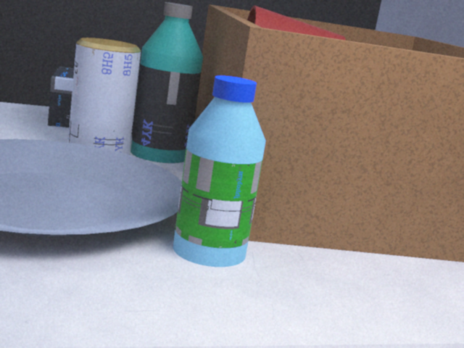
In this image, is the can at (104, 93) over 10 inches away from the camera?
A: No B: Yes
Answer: B
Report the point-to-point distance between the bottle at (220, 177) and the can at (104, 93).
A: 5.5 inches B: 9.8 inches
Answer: B
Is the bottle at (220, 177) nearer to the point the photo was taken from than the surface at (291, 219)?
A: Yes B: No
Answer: A
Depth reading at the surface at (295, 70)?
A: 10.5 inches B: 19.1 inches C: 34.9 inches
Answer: B
